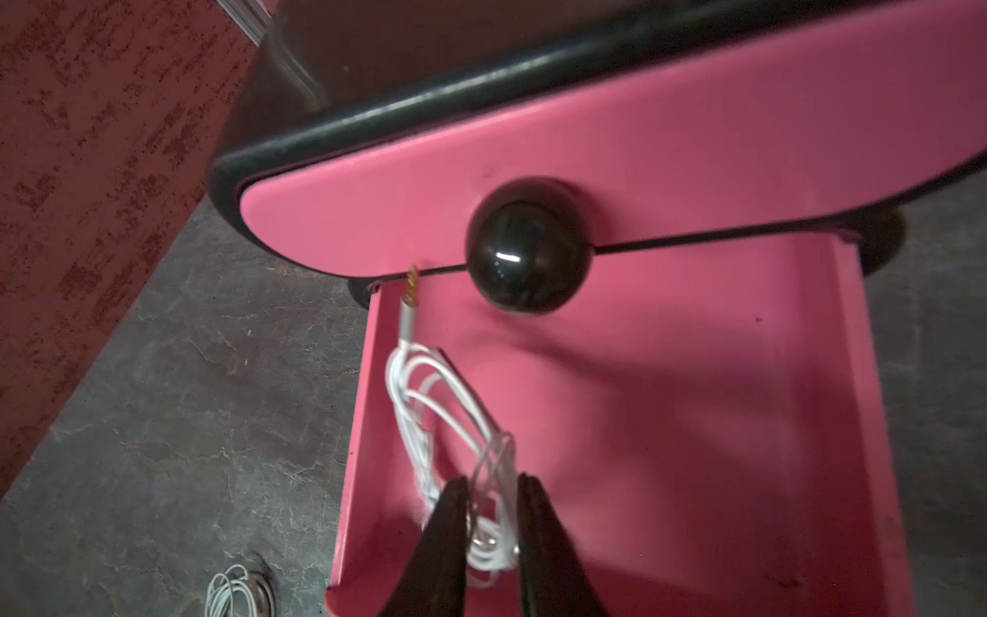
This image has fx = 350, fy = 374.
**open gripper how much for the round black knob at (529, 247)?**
about 2.8 centimeters

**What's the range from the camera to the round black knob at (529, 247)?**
about 7.3 centimeters

